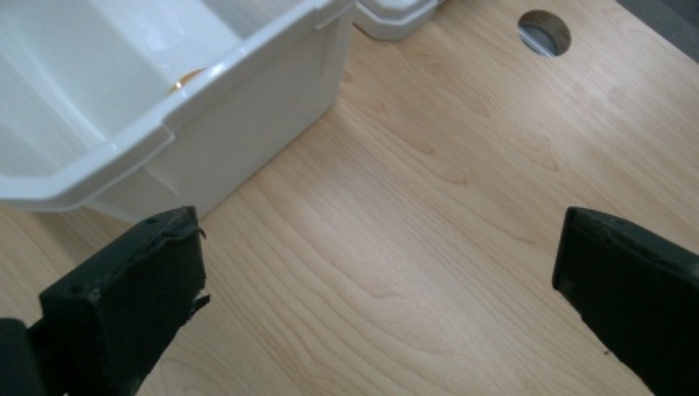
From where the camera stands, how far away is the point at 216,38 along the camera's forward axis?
27.3cm

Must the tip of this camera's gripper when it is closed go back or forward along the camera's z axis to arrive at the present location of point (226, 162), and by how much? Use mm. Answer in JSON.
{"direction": "forward", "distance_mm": 85}

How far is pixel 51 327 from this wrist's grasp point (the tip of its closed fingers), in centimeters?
8.0

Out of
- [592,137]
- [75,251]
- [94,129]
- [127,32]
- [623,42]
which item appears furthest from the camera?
[623,42]

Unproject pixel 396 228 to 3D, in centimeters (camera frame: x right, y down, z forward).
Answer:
(3.3, 2.1, 25.0)

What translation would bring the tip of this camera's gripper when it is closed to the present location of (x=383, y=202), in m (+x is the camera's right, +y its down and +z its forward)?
(0.015, -0.003, 0.141)

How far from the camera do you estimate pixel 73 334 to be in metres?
0.055

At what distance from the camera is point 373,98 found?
0.276 meters

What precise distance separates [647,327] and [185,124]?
0.463 ft

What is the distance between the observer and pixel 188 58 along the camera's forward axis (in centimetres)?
26.5

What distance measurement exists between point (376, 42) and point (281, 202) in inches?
6.04

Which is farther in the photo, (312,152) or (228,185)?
(312,152)

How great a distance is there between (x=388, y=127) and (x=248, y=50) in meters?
0.155

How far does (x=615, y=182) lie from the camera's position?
28.1cm

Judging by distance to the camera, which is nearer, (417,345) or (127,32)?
(417,345)

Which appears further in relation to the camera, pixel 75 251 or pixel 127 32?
pixel 127 32

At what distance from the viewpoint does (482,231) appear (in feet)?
0.841

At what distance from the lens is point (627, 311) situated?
6.9cm

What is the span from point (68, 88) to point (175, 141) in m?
0.174

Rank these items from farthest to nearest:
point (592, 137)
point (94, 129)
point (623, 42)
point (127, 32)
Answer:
point (623, 42) > point (592, 137) > point (127, 32) > point (94, 129)

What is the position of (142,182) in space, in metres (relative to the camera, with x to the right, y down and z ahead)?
(-0.085, -0.006, 0.146)

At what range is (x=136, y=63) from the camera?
0.851 feet

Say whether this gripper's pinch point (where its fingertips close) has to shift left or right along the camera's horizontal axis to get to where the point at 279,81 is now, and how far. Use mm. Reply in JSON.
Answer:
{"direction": "left", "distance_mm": 42}

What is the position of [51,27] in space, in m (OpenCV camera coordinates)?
(-0.216, -0.124, 0.259)

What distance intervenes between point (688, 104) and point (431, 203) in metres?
0.257

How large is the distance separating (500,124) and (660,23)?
21.0cm

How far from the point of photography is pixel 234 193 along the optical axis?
0.797ft
